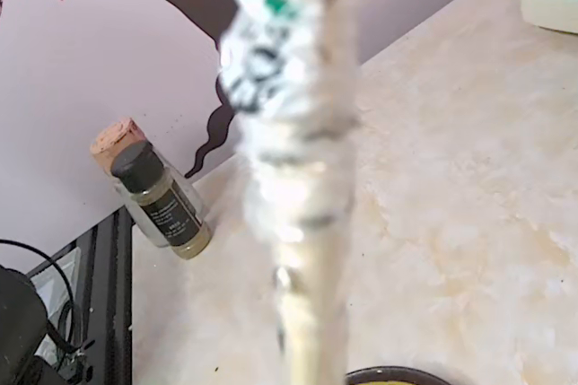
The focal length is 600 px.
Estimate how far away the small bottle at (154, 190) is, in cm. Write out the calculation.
Physical span ≈ 11.2 cm
Edges: (125, 147), (197, 253)
Span in pixels = √((197 - 125)² + (253 - 147)²) = 128 px
Distance = focal length × physical span / span in pixels = 600 × 11.2 / 128 = 52.5 cm
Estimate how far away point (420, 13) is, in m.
0.743
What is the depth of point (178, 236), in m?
0.549
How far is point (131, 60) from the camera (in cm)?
67.4
